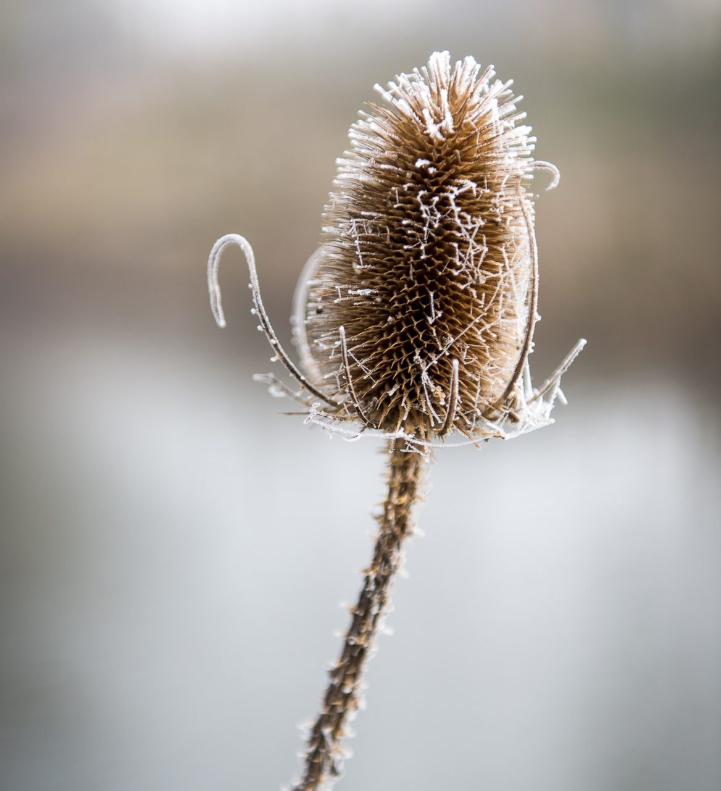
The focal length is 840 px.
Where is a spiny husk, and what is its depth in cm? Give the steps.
Position in the image: (425, 255)
Edge pixels: (399, 428), (447, 52)
Size in the image = sqrt((447 - 399)^2 + (428 - 52)^2) = 379 px
Actual size: about 6.8 cm
Depth = focal length * actual size / size in the image = 840 * 6.8 / 379 = 15.1 cm
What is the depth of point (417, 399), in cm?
15.2
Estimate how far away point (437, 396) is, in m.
0.150
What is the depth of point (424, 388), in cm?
14.8
